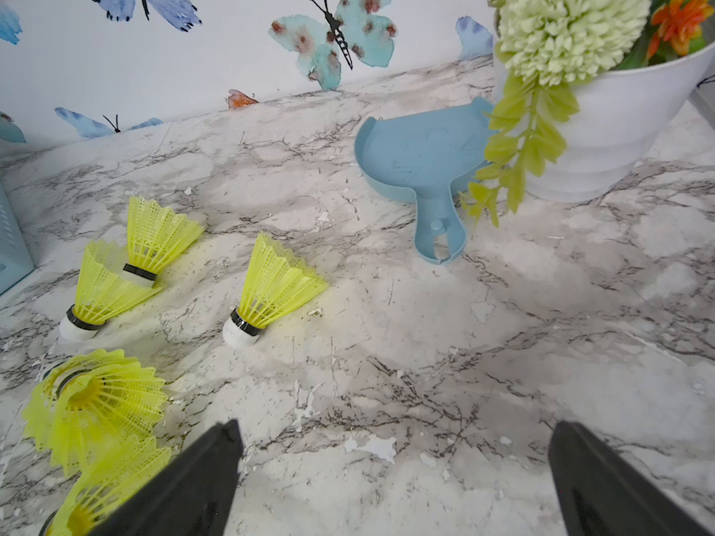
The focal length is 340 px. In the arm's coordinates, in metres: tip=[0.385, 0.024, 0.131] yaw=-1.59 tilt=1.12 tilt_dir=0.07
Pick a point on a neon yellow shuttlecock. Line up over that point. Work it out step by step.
Neon yellow shuttlecock: pixel (109, 296)
Where the gripper would land: (426, 488)
Gap right in the image ~ -0.245 m
Gap up in the image ~ 0.121 m
Image right, in the arm's axes = (cos(yaw), sin(yaw)) = (cos(-1.59), sin(-1.59)) = (-0.019, -1.000)
Image up, in the arm's axes = (-sin(yaw), cos(yaw)) = (1.000, -0.019)
Move = gap right * image right + gap up * image up = -0.245 * (-0.019, -1.000) + 0.121 * (1.000, -0.019) = (0.126, 0.243) m
New position = tip + move = (0.385, 0.024) + (0.126, 0.243) = (0.511, 0.267) m
Length of the move = sqrt(0.126**2 + 0.243**2) = 0.274 m
Already lined up (within 0.02 m)? 0.274 >= 0.02, so no
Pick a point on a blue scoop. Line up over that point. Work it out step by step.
Blue scoop: pixel (419, 152)
Where the gripper would land: (426, 488)
Gap right in the image ~ 0.012 m (as if seen from straight overhead; perspective puts the point's pixel left of the landing spot)
Gap up in the image ~ 0.260 m
Image right, in the arm's axes = (cos(yaw), sin(yaw)) = (cos(-1.59), sin(-1.59)) = (-0.019, -1.000)
Image up, in the arm's axes = (-sin(yaw), cos(yaw)) = (1.000, -0.019)
Move = gap right * image right + gap up * image up = 0.012 * (-0.019, -1.000) + 0.260 * (1.000, -0.019) = (0.260, -0.017) m
New position = tip + move = (0.385, 0.024) + (0.260, -0.017) = (0.645, 0.007) m
Length of the move = sqrt(0.260**2 + (-0.017)**2) = 0.261 m
Already lined up (within 0.02 m)? 0.261 >= 0.02, so no
